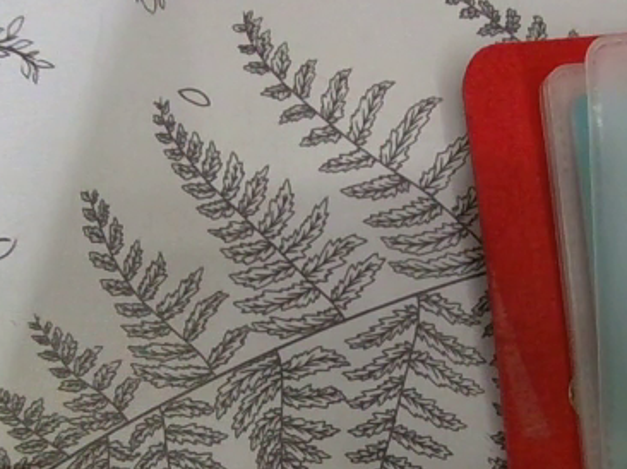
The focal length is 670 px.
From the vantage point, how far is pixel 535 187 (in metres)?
0.099

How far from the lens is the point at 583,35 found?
0.356 feet

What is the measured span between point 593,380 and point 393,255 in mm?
35

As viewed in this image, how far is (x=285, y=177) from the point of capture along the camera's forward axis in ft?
0.347

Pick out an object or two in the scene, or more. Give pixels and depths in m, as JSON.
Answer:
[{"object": "card holder", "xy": [521, 365], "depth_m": 0.097}]

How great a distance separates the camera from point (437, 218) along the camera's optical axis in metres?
0.104

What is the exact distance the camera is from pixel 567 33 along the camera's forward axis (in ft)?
0.357

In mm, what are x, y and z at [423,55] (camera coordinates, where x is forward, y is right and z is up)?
(108, 18, 29)

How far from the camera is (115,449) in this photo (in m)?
0.100

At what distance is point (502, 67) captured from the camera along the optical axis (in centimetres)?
10.3

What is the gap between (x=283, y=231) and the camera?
0.342 feet

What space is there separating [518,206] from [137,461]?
69mm

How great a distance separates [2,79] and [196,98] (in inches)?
1.23

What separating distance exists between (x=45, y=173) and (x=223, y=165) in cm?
2.8

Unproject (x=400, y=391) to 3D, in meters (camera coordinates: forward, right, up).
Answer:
(0.100, 0.013, -0.024)
